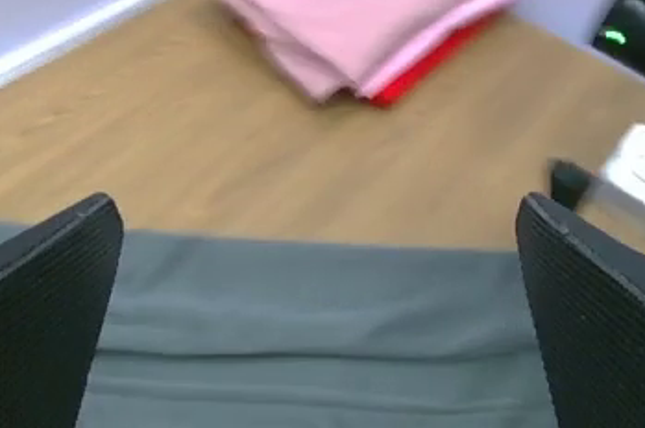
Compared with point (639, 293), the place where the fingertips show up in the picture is higher.
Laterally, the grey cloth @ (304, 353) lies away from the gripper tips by 2.2 cm left.
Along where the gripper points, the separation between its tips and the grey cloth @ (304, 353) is 11.7 cm.
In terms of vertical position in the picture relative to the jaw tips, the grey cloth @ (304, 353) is further down.
